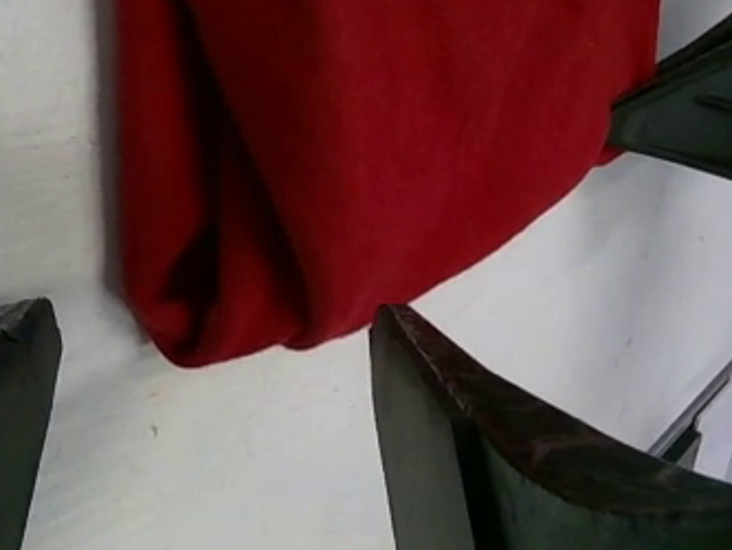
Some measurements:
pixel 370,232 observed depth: 0.169 m.
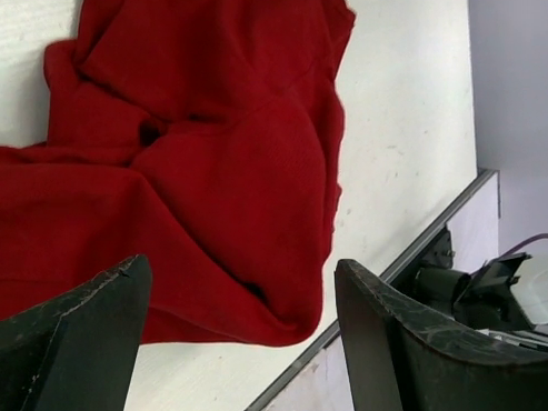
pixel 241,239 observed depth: 0.227 m.
